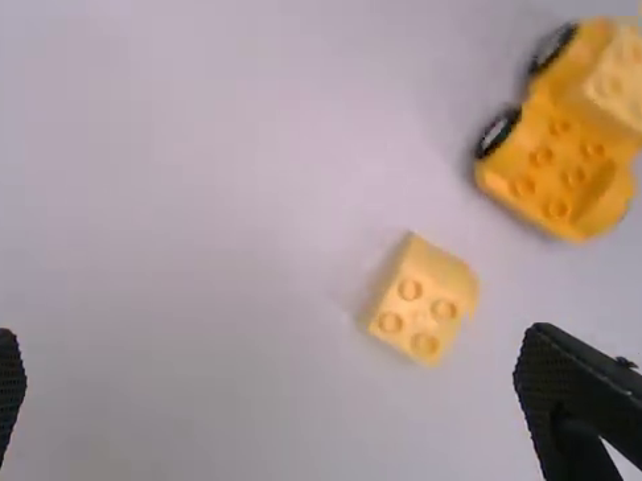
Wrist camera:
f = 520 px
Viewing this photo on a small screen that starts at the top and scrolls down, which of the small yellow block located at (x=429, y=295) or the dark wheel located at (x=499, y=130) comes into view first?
the dark wheel

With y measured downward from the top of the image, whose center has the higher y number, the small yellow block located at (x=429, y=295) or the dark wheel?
the small yellow block

